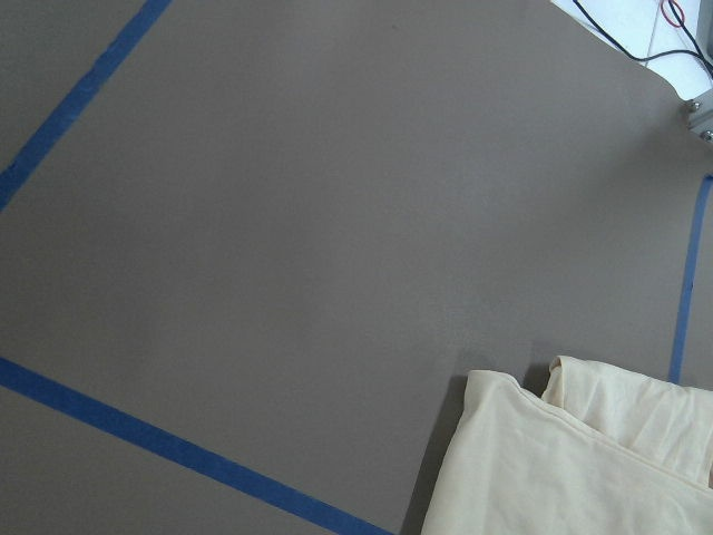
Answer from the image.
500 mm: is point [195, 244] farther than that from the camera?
no
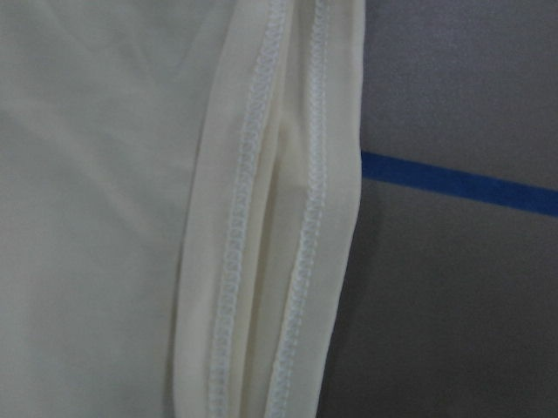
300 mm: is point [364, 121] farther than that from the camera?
no
